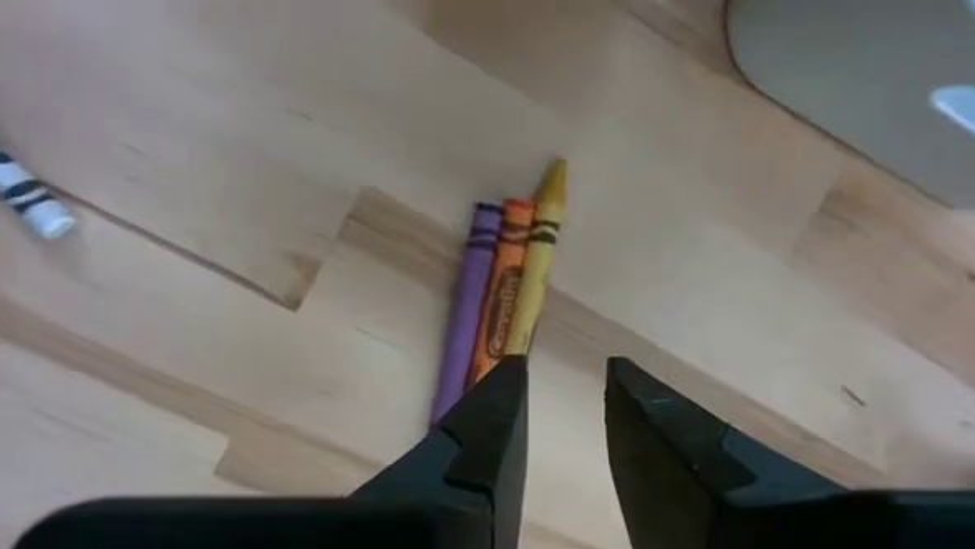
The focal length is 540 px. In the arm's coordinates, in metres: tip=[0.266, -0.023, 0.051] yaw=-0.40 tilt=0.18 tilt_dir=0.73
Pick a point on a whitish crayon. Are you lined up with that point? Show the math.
Whitish crayon: pixel (24, 189)
Spot straight below the gripper: (545, 319)
Error right in the picture ≈ -0.135 m
Error up in the picture ≈ 0.040 m
Picture right, in the arm's axes = (cos(yaw), sin(yaw)) = (cos(-0.40), sin(-0.40)) = (0.921, -0.389)
Picture up, in the arm's axes = (-sin(yaw), cos(yaw)) = (0.389, 0.921)
Move = error right * picture right + error up * picture up = -0.135 * (0.921, -0.389) + 0.040 * (0.389, 0.921) = (-0.109, 0.089) m
Target = tip + move = (0.266, -0.023) + (-0.109, 0.089) = (0.157, 0.066) m
Length of the move = sqrt((-0.109)^2 + 0.089^2) = 0.141 m
Lined up (within 0.02 m)? 0.141 >= 0.02, so no
